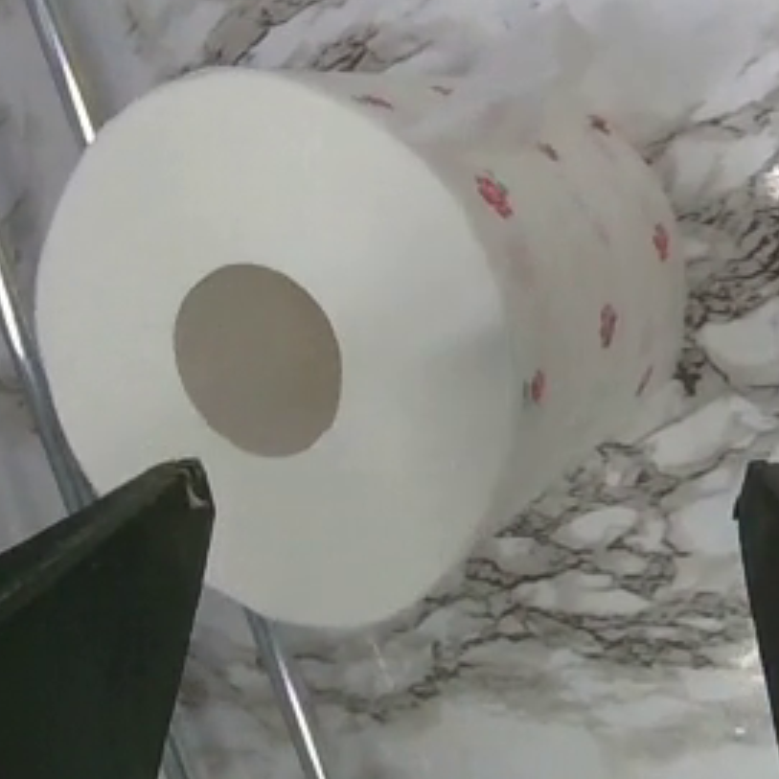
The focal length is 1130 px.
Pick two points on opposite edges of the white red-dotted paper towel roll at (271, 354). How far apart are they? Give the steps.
Real span ≈ 15.0 cm
Endpoints: (98, 493), (581, 107)
Span in pixels = √((581 - 98)² + (493 - 107)²) = 618 px
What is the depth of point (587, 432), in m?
0.25
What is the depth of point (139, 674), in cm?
12.3
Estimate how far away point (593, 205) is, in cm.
24.6
